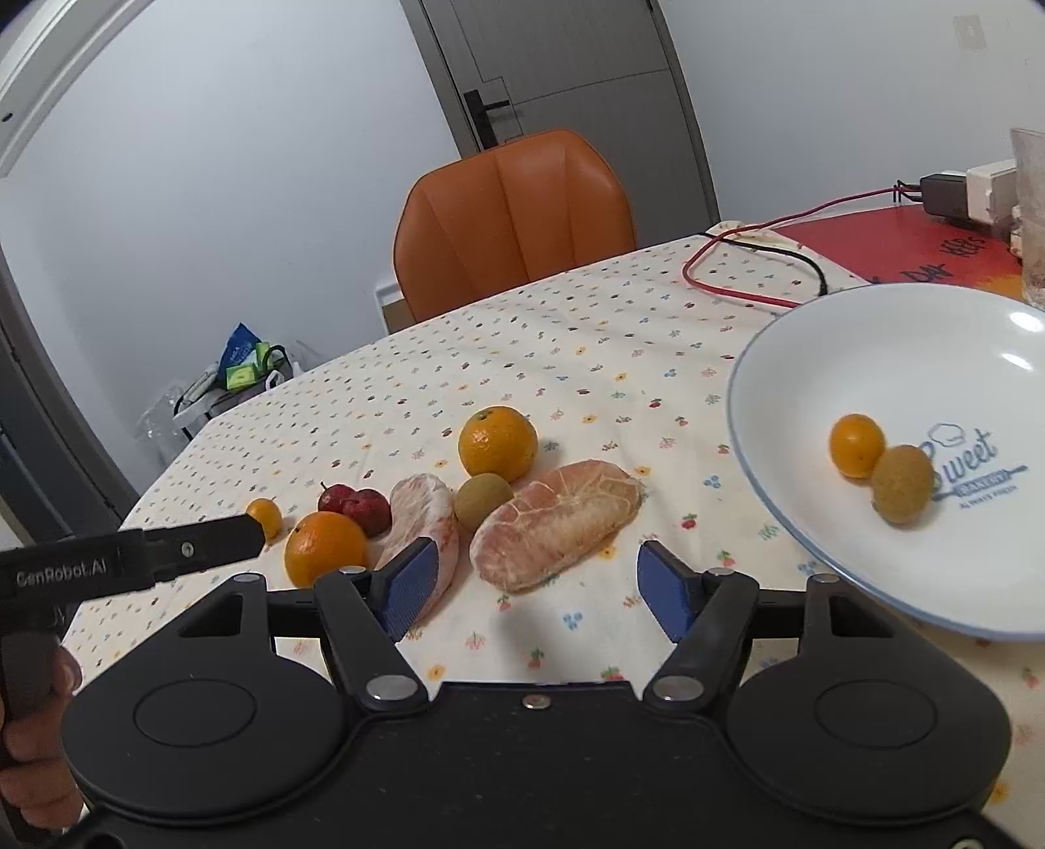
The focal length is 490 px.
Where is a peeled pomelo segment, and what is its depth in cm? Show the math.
Position in the image: (575, 505)
Opposite edges: (481, 576), (622, 469)
Size in the image = √((622 - 481)² + (576 - 469)²) = 177 px
Real size ≈ 7.3 cm
Depth = focal length × real size / size in the image = 490 × 7.3 / 177 = 20.2 cm
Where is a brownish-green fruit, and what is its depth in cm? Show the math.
Position in the image: (488, 490)
Opposite edges: (457, 518), (502, 478)
Size in the image = √((502 - 457)² + (518 - 478)²) = 60 px
Real size ≈ 2.7 cm
Depth = focal length × real size / size in the image = 490 × 2.7 / 60 = 22.1 cm
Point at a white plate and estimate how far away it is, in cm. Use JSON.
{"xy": [945, 366], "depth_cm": 18.0}
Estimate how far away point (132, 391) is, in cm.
194.5
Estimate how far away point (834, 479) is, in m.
0.168
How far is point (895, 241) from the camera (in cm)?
34.7
